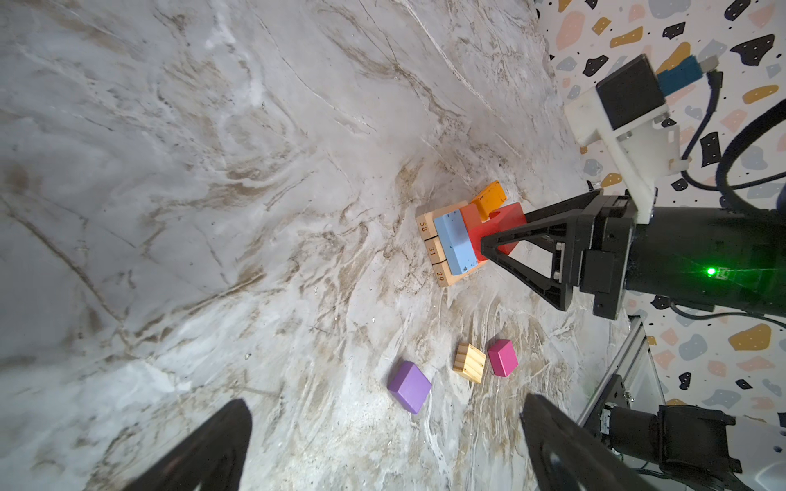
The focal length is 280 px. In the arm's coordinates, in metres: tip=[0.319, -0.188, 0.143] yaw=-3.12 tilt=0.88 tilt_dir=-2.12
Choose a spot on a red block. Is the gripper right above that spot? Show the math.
Red block: pixel (506, 219)
Going straight down, the gripper lands at: (285, 371)
Error right in the picture ≈ 0.167 m
Error up in the picture ≈ 0.119 m
Picture right, in the arm's axes = (cos(yaw), sin(yaw)) = (cos(-3.12), sin(-3.12)) = (-1.000, -0.022)
Picture up, in the arm's axes = (-sin(yaw), cos(yaw)) = (0.022, -1.000)
Move = error right * picture right + error up * picture up = 0.167 * (-1.000, -0.022) + 0.119 * (0.022, -1.000) = (-0.164, -0.123) m
New position = tip + move = (0.319, -0.188) + (-0.164, -0.123) = (0.155, -0.311) m
Length of the move = sqrt((-0.164)^2 + (-0.123)^2) = 0.205 m
Lined up (within 0.02 m)? 0.205 >= 0.02, so no
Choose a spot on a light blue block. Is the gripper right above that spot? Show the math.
Light blue block: pixel (451, 229)
Going straight down, the gripper lands at: (285, 371)
Error right in the picture ≈ 0.149 m
Error up in the picture ≈ 0.121 m
Picture right, in the arm's axes = (cos(yaw), sin(yaw)) = (cos(-3.12), sin(-3.12)) = (-1.000, -0.022)
Picture up, in the arm's axes = (-sin(yaw), cos(yaw)) = (0.022, -1.000)
Move = error right * picture right + error up * picture up = 0.149 * (-1.000, -0.022) + 0.121 * (0.022, -1.000) = (-0.146, -0.124) m
New position = tip + move = (0.319, -0.188) + (-0.146, -0.124) = (0.173, -0.312) m
Length of the move = sqrt((-0.146)^2 + (-0.124)^2) = 0.192 m
Lined up (within 0.02 m)? 0.192 >= 0.02, so no
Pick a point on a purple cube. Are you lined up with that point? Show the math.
Purple cube: pixel (410, 386)
Going straight down, the gripper lands at: (285, 371)
Error right in the picture ≈ 0.105 m
Error up in the picture ≈ -0.018 m
Picture right, in the arm's axes = (cos(yaw), sin(yaw)) = (cos(-3.12), sin(-3.12)) = (-1.000, -0.022)
Picture up, in the arm's axes = (-sin(yaw), cos(yaw)) = (0.022, -1.000)
Move = error right * picture right + error up * picture up = 0.105 * (-1.000, -0.022) + (-0.018) * (0.022, -1.000) = (-0.105, 0.016) m
New position = tip + move = (0.319, -0.188) + (-0.105, 0.016) = (0.214, -0.172) m
Length of the move = sqrt((-0.105)^2 + 0.016^2) = 0.106 m
Lined up (within 0.02 m)? 0.106 >= 0.02, so no
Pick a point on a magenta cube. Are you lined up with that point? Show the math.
Magenta cube: pixel (503, 359)
Going straight down, the gripper lands at: (285, 371)
Error right in the picture ≈ 0.243 m
Error up in the picture ≈ -0.004 m
Picture right, in the arm's axes = (cos(yaw), sin(yaw)) = (cos(-3.12), sin(-3.12)) = (-1.000, -0.022)
Picture up, in the arm's axes = (-sin(yaw), cos(yaw)) = (0.022, -1.000)
Move = error right * picture right + error up * picture up = 0.243 * (-1.000, -0.022) + (-0.004) * (0.022, -1.000) = (-0.243, -0.001) m
New position = tip + move = (0.319, -0.188) + (-0.243, -0.001) = (0.076, -0.189) m
Length of the move = sqrt((-0.243)^2 + (-0.001)^2) = 0.243 m
Lined up (within 0.02 m)? 0.243 >= 0.02, so no
